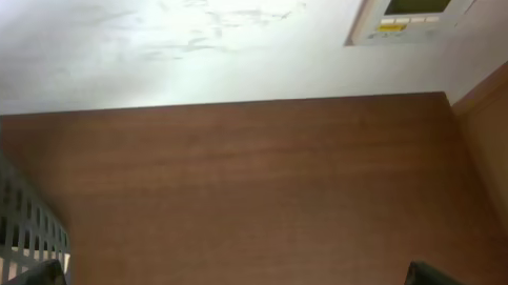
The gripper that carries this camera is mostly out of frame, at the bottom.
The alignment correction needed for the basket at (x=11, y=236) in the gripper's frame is 7.4 inches left and 4.3 inches down.
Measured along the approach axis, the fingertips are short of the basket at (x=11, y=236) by 6.1 inches.
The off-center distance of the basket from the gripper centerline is 7.4 inches left.
